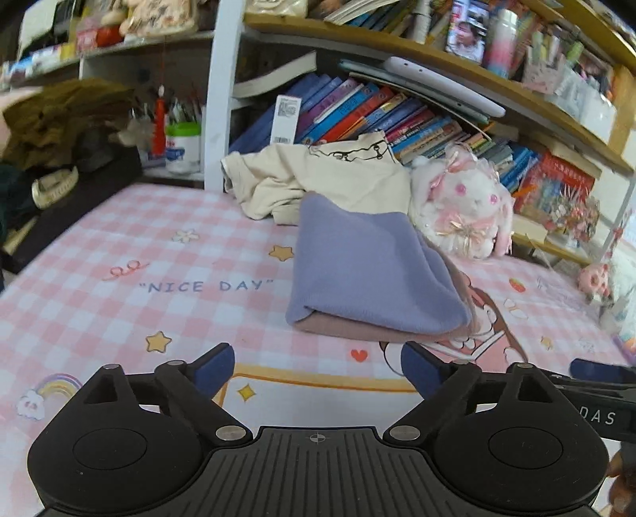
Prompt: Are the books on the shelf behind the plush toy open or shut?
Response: The books are shut.

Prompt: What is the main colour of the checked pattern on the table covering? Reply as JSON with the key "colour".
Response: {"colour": "pink"}

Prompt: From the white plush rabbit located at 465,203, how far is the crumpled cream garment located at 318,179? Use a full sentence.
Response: Between the white plush rabbit located at 465,203 and the crumpled cream garment located at 318,179, the distance is 24.1 cm.

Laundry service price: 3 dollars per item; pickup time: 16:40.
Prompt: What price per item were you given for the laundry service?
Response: The laundry service costs 3 dollars per item.

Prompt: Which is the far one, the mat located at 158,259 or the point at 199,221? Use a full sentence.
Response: Between the mat located at 158,259 and the point at 199,221, the more distant from the lens is the point at 199,221.

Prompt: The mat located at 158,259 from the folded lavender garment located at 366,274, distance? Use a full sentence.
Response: The mat located at 158,259 and the folded lavender garment located at 366,274 are 25.3 cm apart.

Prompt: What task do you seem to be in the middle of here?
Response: I seem to be folding clothes and stacking them on a table.

